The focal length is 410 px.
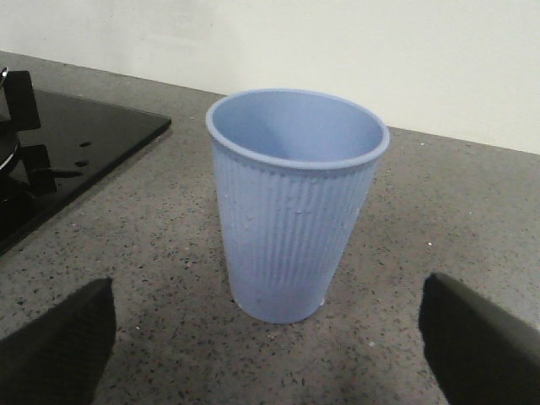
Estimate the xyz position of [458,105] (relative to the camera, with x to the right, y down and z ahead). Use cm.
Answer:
(19.2, -9.1, 43.2)

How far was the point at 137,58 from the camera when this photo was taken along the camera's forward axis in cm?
51.5

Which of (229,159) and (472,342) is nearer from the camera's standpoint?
(472,342)

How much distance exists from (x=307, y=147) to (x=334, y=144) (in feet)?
0.05

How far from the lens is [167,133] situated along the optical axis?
405 mm

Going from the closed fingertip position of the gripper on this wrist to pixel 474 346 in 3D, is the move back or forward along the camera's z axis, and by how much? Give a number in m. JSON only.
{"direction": "back", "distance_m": 0.025}

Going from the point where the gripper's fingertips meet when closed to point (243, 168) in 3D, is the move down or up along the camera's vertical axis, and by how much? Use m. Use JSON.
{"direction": "up", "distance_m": 0.042}

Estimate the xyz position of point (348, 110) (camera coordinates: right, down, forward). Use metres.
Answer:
(0.037, -0.042, 0.207)

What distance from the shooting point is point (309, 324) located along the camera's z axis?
0.739ft

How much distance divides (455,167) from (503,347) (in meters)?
0.34

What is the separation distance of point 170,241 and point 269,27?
0.929 feet

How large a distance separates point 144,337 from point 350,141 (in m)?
0.14

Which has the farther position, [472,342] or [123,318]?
[123,318]

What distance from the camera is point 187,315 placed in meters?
0.22

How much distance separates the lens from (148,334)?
0.21 m

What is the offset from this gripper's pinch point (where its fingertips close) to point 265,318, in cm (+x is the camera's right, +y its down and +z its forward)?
(-0.5, 3.5, 10.3)

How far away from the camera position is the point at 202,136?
1.333 feet

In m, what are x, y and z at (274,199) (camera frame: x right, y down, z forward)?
(0.001, 0.002, 0.163)

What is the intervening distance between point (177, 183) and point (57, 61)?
1.128 ft

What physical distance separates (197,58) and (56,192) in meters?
0.26

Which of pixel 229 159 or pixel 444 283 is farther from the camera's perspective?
pixel 229 159

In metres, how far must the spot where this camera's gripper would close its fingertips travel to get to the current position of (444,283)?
0.04

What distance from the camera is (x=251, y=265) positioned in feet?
0.64

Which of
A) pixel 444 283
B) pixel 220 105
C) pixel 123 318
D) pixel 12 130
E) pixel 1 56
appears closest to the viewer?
pixel 444 283

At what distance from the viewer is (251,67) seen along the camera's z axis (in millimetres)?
478

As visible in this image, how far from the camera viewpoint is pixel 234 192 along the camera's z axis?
0.17m

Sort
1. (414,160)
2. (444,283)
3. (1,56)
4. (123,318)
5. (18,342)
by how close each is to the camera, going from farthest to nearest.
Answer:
(1,56) > (414,160) > (123,318) > (444,283) > (18,342)
